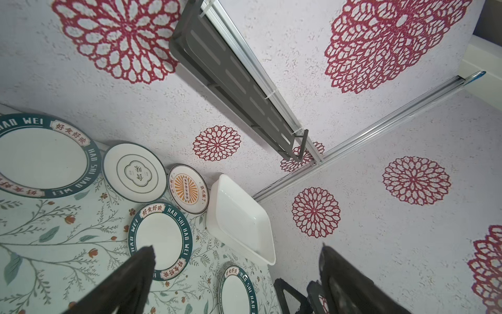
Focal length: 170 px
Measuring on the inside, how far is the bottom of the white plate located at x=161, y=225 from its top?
Around 15 millimetres.

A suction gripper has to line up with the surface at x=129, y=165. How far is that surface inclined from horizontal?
Around 1°.

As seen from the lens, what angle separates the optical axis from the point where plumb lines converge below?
Around 71°.

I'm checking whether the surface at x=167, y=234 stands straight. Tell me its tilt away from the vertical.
Around 88°.

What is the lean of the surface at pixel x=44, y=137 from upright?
Around 81°.

